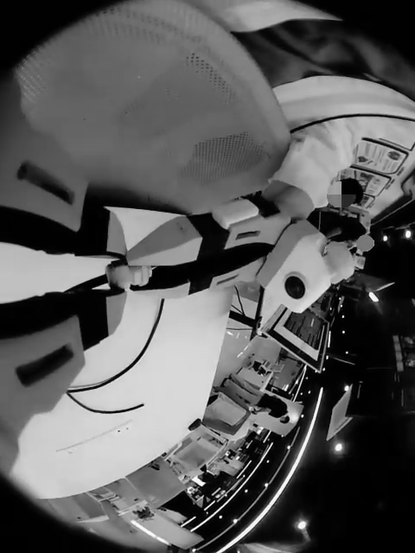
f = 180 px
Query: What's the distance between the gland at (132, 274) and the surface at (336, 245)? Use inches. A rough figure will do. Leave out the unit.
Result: 7
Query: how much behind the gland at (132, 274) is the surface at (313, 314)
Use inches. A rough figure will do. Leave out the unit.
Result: 23
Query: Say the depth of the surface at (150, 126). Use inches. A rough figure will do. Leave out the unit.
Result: 6
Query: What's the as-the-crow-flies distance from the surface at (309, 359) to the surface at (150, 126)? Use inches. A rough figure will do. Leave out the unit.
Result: 26
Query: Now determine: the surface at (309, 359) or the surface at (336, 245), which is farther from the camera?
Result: surface at (309, 359)
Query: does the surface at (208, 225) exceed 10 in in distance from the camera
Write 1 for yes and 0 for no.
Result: 0
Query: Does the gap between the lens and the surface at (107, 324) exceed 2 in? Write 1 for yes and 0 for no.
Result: 1
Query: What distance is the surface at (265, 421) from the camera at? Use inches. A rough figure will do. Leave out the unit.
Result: 169
